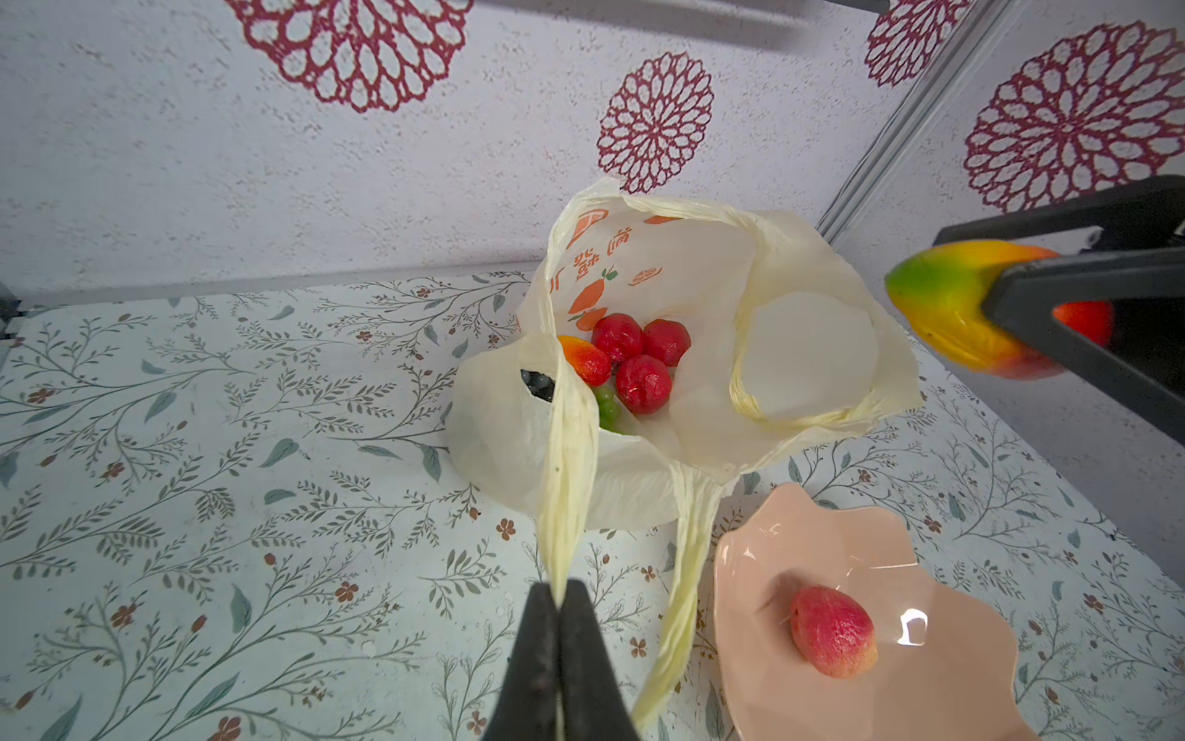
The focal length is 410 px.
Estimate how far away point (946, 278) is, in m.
0.150
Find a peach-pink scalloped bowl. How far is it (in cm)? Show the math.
Pixel: (935, 690)
Edges: (714, 612), (996, 612)
Span in the image = 996 - 714 = 282 px
Real span ≈ 22.5 cm
Distance = focal length · real span / span in the image = 410 · 22.5 / 282 = 32.7 cm
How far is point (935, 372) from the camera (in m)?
0.606
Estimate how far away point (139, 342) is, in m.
0.396
